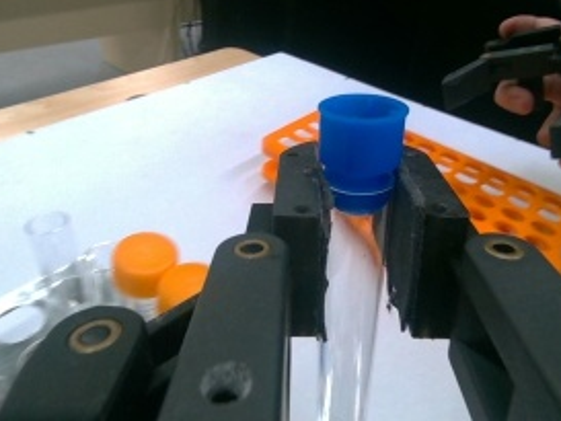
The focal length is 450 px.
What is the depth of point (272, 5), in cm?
149.5
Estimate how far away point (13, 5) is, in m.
1.39
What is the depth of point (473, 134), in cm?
54.0
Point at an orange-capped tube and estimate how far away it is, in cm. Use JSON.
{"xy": [181, 282], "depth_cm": 13.6}
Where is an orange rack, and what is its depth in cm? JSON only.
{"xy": [514, 208], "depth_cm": 33.8}
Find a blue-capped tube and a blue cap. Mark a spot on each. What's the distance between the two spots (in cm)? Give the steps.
Blue-capped tube: pixel (350, 315), depth ≈ 9.8 cm
Blue cap: pixel (379, 134), depth ≈ 8.9 cm
Gap across the image ≈ 3.9 cm
Depth gap = 9.8 − 8.9 = 0.9 cm
Distance = √(gap across the image² + depth gap²) = √(3.9² + 0.9²) = 4.0 cm
